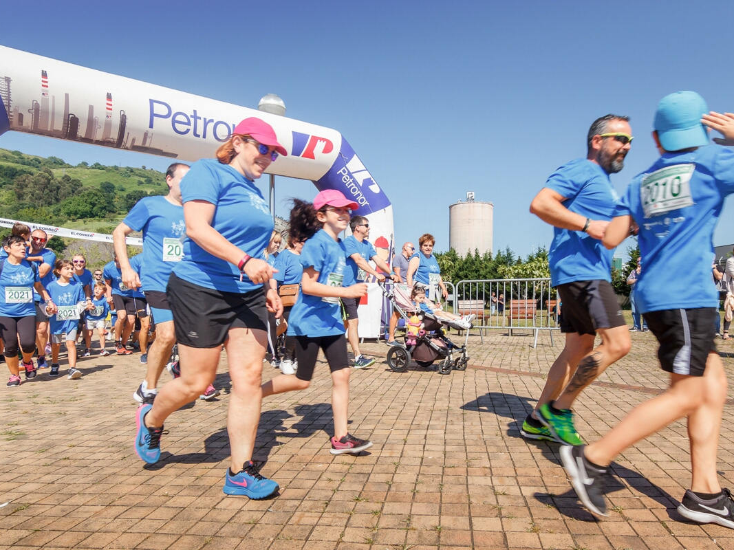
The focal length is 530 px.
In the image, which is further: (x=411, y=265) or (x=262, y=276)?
(x=411, y=265)

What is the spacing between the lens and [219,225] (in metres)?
2.92

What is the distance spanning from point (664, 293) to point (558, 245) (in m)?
1.16

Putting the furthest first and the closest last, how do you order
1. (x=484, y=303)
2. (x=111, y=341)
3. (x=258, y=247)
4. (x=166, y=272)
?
1. (x=111, y=341)
2. (x=484, y=303)
3. (x=166, y=272)
4. (x=258, y=247)

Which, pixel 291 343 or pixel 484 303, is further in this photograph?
pixel 484 303

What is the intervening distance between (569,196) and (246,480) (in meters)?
2.59

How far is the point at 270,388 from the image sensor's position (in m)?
3.67

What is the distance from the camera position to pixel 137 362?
9038mm

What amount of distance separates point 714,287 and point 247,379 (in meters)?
2.38

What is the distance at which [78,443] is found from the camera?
13.4 feet

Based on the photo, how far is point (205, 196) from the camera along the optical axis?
2816 millimetres

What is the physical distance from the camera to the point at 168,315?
460cm

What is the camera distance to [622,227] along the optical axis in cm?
276

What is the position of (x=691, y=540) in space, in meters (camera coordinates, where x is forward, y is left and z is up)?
(2.34, -1.41, -1.15)

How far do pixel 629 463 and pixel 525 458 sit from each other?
623mm

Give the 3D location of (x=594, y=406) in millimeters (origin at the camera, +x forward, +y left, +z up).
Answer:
(4973, -2108, -1221)

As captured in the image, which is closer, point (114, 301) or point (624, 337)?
point (624, 337)

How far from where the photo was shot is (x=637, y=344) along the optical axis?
37.0 ft

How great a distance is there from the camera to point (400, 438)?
13.1 ft

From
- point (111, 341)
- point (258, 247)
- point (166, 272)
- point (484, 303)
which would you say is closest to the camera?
point (258, 247)

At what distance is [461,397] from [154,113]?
7030 millimetres

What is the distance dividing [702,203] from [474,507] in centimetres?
182

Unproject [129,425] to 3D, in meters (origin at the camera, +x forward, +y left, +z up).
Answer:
(4.64, 2.08, -1.32)
